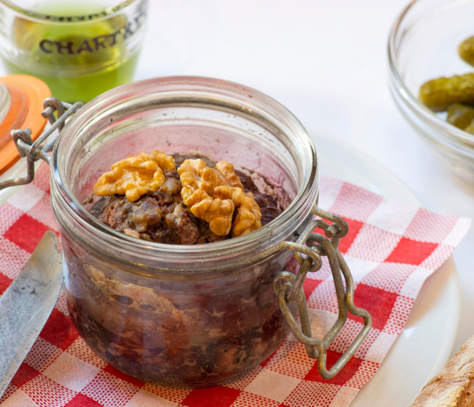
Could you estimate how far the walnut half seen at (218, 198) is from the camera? Roughly 28.9 centimeters from the viewpoint.
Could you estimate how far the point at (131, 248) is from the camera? Roughly 26.3 centimeters from the viewpoint.
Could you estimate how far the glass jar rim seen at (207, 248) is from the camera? Roughly 26.2 centimeters from the viewpoint.
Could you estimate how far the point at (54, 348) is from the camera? Roughly 31.1 centimeters from the viewpoint.
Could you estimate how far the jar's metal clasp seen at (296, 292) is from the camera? Roughly 27.4 centimeters from the viewpoint.
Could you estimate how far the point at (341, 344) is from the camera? Roughly 31.8 centimeters from the viewpoint.
